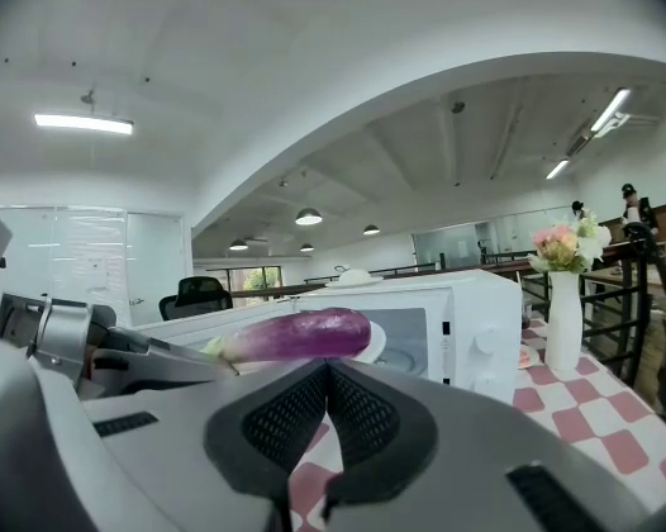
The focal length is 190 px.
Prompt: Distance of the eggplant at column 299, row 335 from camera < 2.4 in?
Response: No.

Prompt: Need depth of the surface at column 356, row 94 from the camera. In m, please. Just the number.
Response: 1.087

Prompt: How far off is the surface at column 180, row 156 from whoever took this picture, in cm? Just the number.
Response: 233.6

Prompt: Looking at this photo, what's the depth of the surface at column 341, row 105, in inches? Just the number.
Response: 45.6

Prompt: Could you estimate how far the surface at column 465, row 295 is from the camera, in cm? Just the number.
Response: 24.2

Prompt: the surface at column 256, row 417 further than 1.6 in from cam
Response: Yes.

